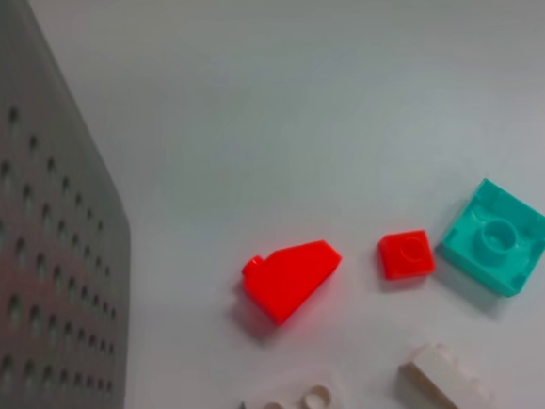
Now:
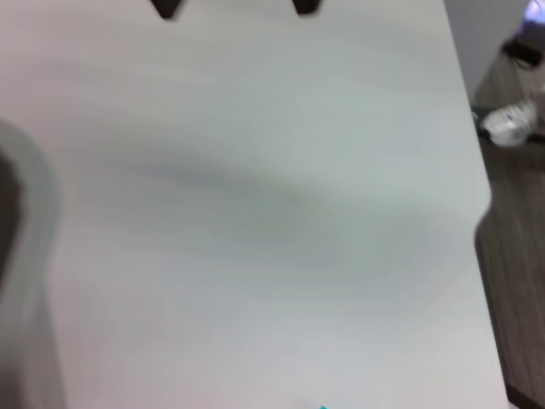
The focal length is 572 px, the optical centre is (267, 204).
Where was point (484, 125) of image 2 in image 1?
out of view
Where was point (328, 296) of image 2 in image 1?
[477, 26]
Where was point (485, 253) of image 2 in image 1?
out of view
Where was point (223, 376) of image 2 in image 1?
[325, 145]
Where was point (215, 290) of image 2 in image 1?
[305, 26]
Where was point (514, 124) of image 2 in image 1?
out of view
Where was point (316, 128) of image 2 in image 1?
out of view
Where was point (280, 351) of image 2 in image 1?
[408, 108]
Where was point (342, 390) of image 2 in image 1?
[504, 159]
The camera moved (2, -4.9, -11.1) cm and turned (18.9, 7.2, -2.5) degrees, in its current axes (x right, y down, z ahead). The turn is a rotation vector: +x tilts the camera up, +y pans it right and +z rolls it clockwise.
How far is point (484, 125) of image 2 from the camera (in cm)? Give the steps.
Match in image 1: out of view, so can't triangulate
Depth ~ 165.6 cm
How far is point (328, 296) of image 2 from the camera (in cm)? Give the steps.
Match in image 1: (477, 26)
Lens distortion: small
Corrected for the turn = (477, 26) rotated by (-18.9, -7.2, 2.5) degrees = (394, 230)
Disparity in x = 394 - 328 = 66 px
Pixels from centre = 394 - 267 = 127 px
Depth = (focal length * move right - pixels from centre * move ahead) / disparity = (572 * 2 - 127 * (-11.1)) / 66 = (1144 - (-1409.7)) / 66 = 2553.7 / 66 = 38.7 cm
